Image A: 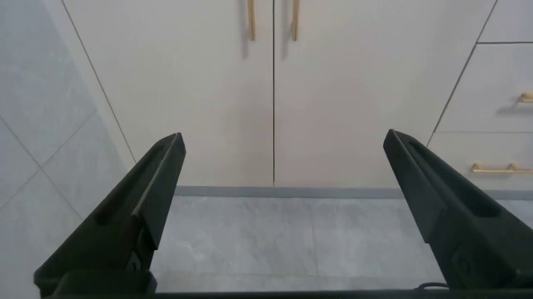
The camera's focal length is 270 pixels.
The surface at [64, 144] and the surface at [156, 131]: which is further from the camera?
The surface at [156, 131].
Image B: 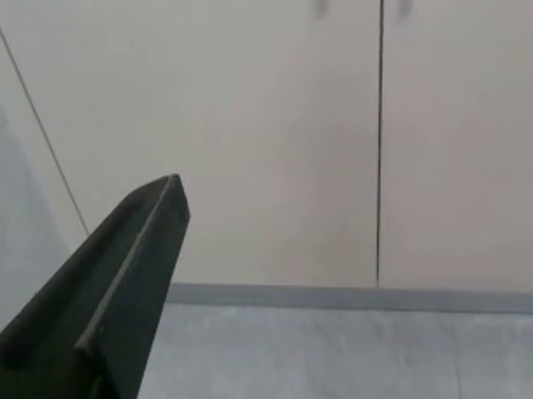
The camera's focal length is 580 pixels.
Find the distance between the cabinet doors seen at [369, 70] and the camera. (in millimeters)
596 mm.
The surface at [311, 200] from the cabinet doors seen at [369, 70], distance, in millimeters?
199 mm.
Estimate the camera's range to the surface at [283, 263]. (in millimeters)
820 mm.
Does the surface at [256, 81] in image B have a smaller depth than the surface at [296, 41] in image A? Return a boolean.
False
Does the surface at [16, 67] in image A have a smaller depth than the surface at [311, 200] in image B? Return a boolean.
True
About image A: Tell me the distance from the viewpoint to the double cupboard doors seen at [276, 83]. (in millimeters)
602 mm.
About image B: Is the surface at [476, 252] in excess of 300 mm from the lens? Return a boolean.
True
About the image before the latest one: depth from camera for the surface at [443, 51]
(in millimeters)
539 mm.
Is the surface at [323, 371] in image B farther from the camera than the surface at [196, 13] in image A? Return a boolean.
True
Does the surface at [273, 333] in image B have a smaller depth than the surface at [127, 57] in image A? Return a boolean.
False
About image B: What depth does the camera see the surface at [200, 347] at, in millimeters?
956 mm.
